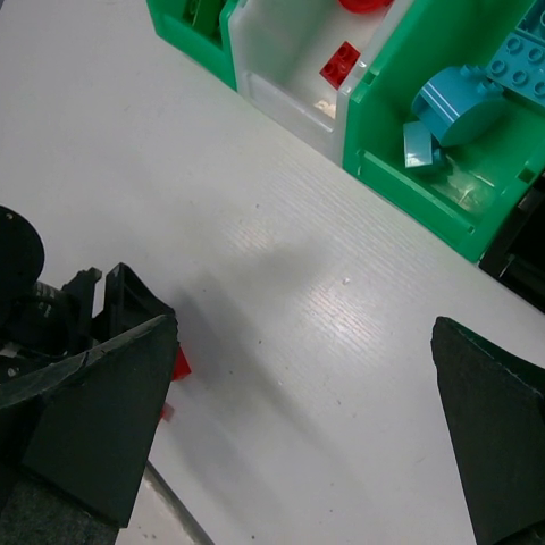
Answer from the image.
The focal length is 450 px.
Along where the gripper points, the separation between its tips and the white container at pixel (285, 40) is 0.294 m.
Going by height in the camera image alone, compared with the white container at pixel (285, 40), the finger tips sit lower.
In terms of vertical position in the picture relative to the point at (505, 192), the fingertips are further down.
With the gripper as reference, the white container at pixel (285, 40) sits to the left.
